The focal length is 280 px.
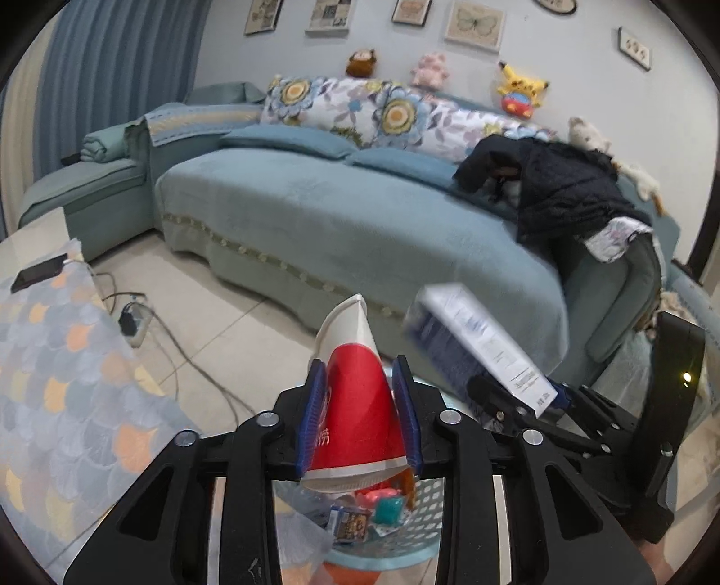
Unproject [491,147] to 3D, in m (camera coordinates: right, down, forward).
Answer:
(0.384, -0.441, 0.659)

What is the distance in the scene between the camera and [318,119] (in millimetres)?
1072

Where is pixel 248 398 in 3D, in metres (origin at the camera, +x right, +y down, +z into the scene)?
(-0.288, 0.260, 0.641)

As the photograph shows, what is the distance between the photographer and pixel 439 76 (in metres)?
0.974

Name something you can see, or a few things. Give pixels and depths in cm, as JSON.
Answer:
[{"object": "basket", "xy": [427, 509], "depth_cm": 31.8}, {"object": "red-and-white paper cup", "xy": [356, 405], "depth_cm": 9.6}]

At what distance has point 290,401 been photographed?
0.083 m

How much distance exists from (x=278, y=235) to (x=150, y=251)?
2.789ft

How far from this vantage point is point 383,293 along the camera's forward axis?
693 millimetres

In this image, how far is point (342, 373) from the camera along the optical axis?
10.8 centimetres

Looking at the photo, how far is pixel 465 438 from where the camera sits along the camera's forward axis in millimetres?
62

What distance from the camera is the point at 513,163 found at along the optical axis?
0.658 meters

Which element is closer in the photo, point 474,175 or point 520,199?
point 520,199

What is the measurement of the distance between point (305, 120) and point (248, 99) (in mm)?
776

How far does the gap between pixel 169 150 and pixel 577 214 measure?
4.781 feet

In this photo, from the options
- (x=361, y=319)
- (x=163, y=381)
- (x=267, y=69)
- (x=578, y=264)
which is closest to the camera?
(x=361, y=319)

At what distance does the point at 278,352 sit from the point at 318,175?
546mm

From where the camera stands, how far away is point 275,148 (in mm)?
1010

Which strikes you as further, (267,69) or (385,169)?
(267,69)
